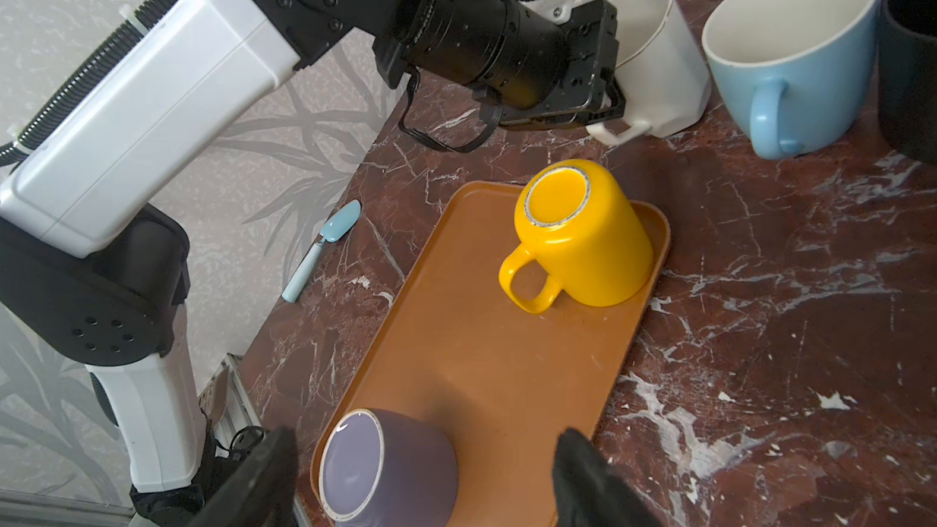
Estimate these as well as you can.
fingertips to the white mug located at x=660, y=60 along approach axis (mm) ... 261
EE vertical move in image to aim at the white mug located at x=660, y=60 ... up
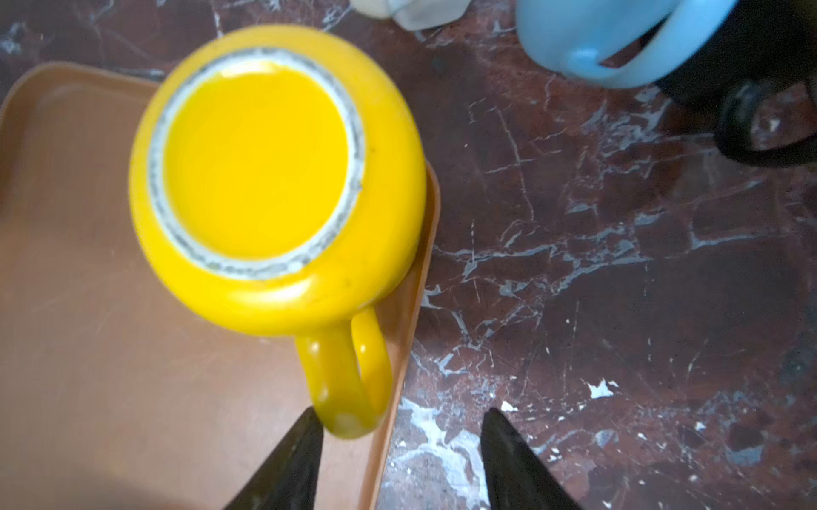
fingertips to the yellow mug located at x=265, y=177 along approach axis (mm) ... 6
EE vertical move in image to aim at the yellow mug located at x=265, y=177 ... up
